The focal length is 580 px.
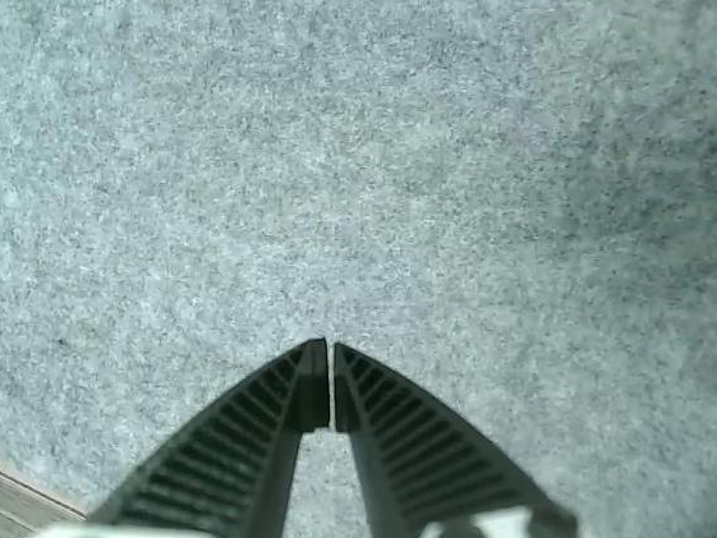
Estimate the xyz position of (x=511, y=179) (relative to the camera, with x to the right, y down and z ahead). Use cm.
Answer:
(6.1, -3.5, 22.8)

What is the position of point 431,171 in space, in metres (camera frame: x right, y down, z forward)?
(0.030, -0.040, 0.237)

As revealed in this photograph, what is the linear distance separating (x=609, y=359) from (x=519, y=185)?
7.5 centimetres

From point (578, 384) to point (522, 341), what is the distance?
0.085 feet

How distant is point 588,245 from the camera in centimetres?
22.1

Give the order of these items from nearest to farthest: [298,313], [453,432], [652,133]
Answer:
1. [453,432]
2. [652,133]
3. [298,313]

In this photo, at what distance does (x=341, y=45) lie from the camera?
0.801 feet

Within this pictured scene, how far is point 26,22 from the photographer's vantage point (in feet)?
0.946

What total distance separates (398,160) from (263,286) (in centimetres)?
8.3

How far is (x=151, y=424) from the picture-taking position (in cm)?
28.0

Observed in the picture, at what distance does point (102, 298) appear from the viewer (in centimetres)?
28.5

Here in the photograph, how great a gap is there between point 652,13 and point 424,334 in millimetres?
148

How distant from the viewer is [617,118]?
216mm

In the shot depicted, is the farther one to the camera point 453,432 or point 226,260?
point 226,260

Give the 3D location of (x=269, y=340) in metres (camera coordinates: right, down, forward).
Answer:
(-0.040, 0.032, 0.261)

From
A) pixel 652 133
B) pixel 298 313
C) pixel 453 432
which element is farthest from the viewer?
pixel 298 313

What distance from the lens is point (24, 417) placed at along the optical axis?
0.298 meters

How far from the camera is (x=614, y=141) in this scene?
217 mm

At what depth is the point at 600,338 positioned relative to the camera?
8.71 inches

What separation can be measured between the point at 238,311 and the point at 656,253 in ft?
0.574

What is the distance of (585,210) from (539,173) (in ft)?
0.074

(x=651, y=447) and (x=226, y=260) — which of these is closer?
(x=651, y=447)

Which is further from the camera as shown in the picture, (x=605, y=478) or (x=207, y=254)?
(x=207, y=254)
